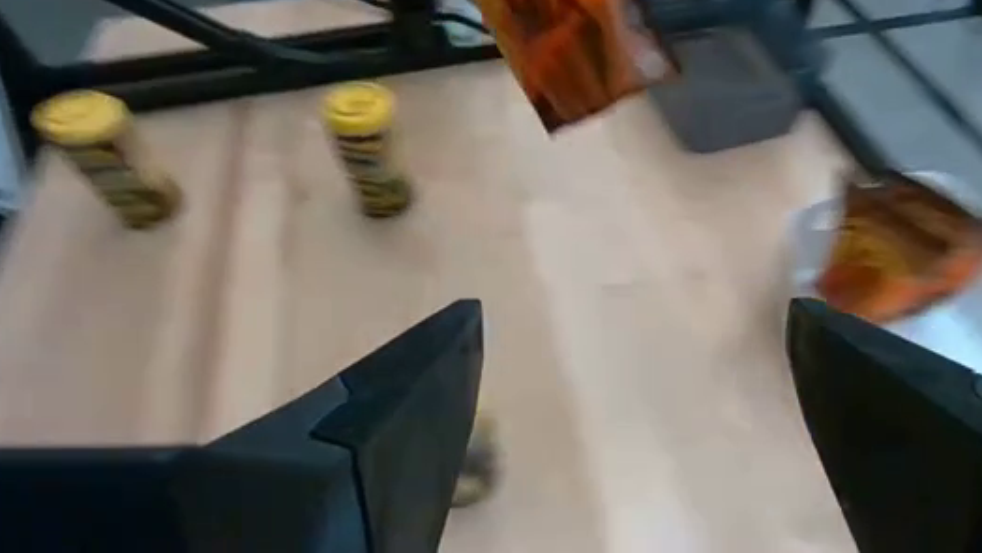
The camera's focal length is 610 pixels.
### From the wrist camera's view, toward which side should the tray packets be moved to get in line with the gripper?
left

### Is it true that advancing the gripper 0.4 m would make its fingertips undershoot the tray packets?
No

